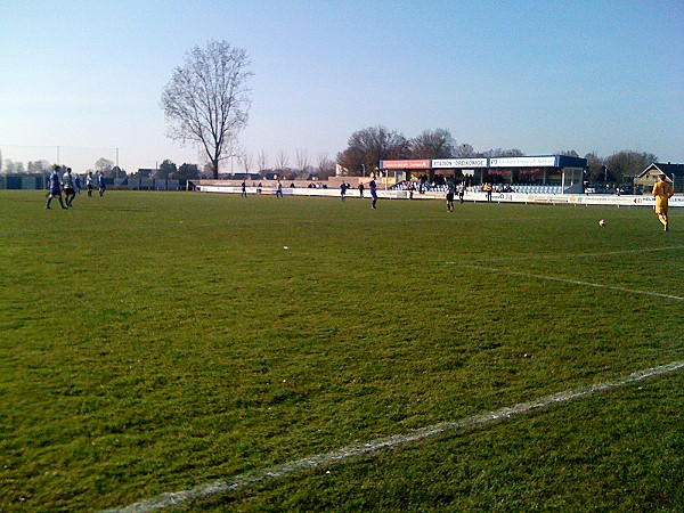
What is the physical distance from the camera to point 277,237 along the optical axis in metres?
17.7

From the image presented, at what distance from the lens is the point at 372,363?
569 cm

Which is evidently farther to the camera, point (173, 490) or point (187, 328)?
point (187, 328)

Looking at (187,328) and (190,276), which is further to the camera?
(190,276)

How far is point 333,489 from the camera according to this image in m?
3.38

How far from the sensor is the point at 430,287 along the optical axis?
9.71 m

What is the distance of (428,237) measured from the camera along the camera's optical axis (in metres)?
18.5

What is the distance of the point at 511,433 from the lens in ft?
13.6

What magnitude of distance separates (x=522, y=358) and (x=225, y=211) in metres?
27.7

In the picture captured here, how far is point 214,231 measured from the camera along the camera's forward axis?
1939 centimetres

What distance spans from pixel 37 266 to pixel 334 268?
212 inches

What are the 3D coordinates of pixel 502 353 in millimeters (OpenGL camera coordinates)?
(1573, -957, -6059)

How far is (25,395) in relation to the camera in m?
4.64

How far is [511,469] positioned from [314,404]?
1582mm

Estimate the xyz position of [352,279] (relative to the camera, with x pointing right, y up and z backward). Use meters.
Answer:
(0.18, -0.39, -10.34)

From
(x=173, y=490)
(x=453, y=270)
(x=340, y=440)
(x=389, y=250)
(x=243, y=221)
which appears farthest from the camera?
(x=243, y=221)

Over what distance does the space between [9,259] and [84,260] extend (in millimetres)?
1387

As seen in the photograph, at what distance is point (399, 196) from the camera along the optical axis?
203ft

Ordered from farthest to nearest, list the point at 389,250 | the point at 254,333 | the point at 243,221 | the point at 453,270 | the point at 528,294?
the point at 243,221 → the point at 389,250 → the point at 453,270 → the point at 528,294 → the point at 254,333

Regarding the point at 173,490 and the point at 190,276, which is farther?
the point at 190,276

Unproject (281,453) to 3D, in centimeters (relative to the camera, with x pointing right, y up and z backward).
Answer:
(-38, -122, -383)

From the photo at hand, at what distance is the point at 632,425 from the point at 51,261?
419 inches

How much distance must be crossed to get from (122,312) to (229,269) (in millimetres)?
3807
